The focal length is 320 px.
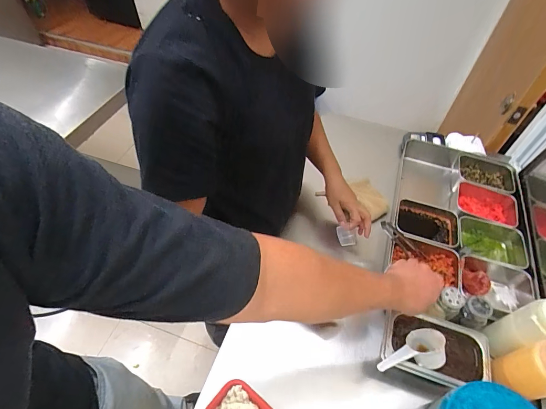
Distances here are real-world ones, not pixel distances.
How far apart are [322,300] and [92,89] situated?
1373 millimetres

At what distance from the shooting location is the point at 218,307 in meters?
0.267

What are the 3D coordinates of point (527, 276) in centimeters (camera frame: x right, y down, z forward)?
(49.9, 14.2, 62.1)

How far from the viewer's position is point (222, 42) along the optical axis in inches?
17.44

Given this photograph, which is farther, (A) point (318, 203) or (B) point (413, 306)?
(A) point (318, 203)

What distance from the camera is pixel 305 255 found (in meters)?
0.348

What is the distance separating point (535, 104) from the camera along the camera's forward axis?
847 millimetres

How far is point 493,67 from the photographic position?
1.361 meters

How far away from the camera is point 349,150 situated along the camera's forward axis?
1.012 meters

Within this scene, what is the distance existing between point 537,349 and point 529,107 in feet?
2.280

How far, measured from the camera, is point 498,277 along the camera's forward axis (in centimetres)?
67.6

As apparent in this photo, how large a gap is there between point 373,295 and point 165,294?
0.279m

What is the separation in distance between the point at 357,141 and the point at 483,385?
2.359ft

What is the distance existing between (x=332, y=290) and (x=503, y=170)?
0.698 metres

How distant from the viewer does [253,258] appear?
0.298 metres

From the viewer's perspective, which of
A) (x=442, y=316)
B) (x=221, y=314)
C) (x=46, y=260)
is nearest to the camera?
(x=46, y=260)

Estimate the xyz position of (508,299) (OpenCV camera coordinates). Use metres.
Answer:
(0.486, 0.195, 0.651)

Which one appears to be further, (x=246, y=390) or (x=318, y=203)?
(x=318, y=203)

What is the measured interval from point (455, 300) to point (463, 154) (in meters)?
0.447

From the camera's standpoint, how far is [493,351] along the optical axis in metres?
0.554

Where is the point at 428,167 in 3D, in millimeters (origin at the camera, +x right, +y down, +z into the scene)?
(441, -106, 898)

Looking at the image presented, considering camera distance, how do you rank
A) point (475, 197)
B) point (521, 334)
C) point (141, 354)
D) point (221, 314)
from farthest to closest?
point (141, 354)
point (475, 197)
point (521, 334)
point (221, 314)

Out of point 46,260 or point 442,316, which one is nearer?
point 46,260
